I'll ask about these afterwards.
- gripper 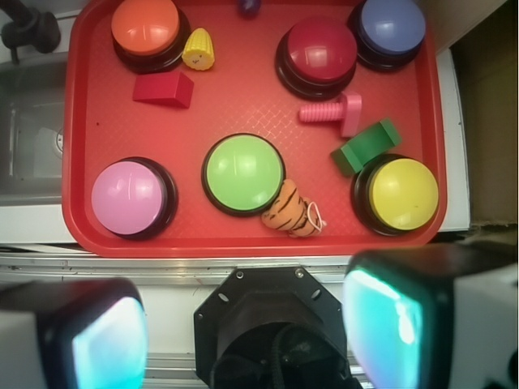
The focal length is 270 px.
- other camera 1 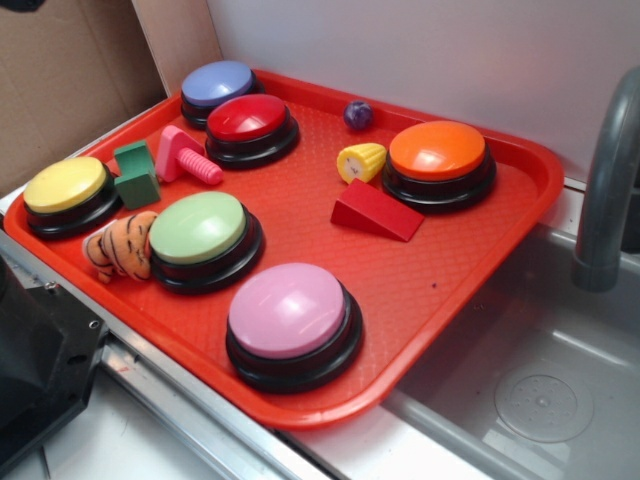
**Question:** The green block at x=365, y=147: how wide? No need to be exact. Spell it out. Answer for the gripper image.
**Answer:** three centimetres

